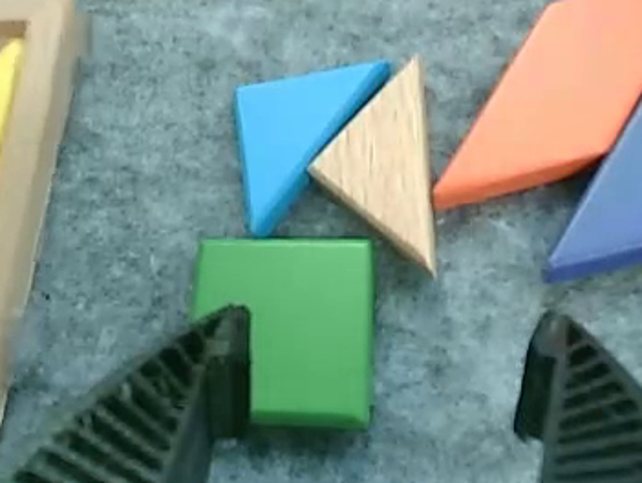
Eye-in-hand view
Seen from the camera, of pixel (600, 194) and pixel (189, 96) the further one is pixel (189, 96).
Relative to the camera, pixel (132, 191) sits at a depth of 7.1 in.
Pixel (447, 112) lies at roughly 6.8 in from the camera.
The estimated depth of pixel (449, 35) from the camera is 7.1 in.
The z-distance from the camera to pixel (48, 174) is 7.1 in.
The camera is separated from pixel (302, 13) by 7.4 in.
